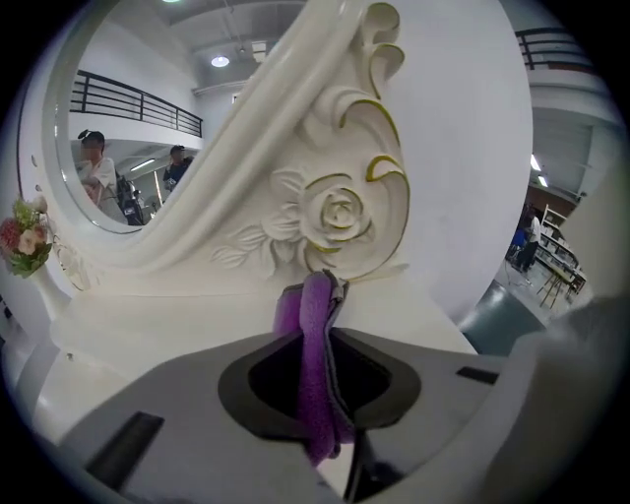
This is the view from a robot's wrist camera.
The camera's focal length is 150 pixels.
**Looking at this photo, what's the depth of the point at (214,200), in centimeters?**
10.1

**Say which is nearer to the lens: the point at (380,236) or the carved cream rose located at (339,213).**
carved cream rose located at (339,213)

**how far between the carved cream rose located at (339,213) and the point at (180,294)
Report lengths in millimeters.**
213

